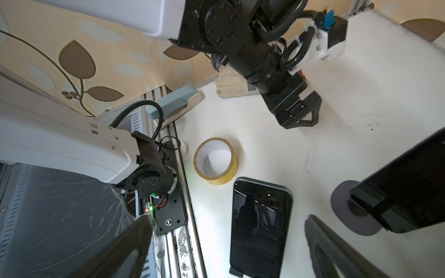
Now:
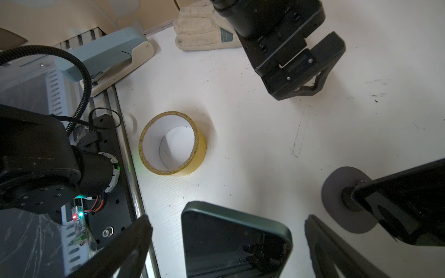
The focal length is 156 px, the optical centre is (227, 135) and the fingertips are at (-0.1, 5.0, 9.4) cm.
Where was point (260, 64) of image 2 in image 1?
[273, 108]
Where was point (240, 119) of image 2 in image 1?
[262, 144]
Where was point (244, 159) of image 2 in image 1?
[266, 173]
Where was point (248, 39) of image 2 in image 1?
[266, 95]
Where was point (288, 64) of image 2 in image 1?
[290, 108]
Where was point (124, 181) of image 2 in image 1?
[179, 187]
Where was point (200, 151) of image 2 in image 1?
[235, 164]
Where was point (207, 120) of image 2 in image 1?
[238, 145]
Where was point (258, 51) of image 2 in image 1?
[272, 101]
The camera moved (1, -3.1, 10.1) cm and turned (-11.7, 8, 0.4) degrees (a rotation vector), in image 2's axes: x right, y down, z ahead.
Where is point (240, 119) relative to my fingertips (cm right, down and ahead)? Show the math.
In image 1: (262, 144)
Lens distortion: small
Corrected for the turn = (262, 144) rotated by (11.7, -8, -0.4) degrees = (240, 112)
Disparity in y = 112 - 119 = -7 px, too small to triangulate
Depth ≈ 27.3 cm
Right of the camera ≈ 2.2 cm
Down from the camera ≈ -2.6 cm
From the fingertips = (right, down, depth) - fingertips = (2.2, -2.6, 27.3) - (-0.1, 5.0, 9.4) = (2.3, -7.6, 17.9) cm
Would the fingertips close on that exact spot? no
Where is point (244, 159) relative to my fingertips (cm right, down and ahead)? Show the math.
In image 1: (266, 173)
Lens distortion: small, but non-square pixels can throw off triangulation
Depth ≈ 25.5 cm
Right of the camera = (x - centre x) × depth / focal length = (244 - 227) × 25.5 / 156 = 2.8 cm
Down from the camera = (y - centre y) × depth / focal length = (159 - 135) × 25.5 / 156 = 3.9 cm
From the fingertips = (right, down, depth) - fingertips = (2.8, 3.9, 25.5) - (-0.1, 5.0, 9.4) = (2.9, -1.1, 16.1) cm
Would the fingertips close on that exact spot? no
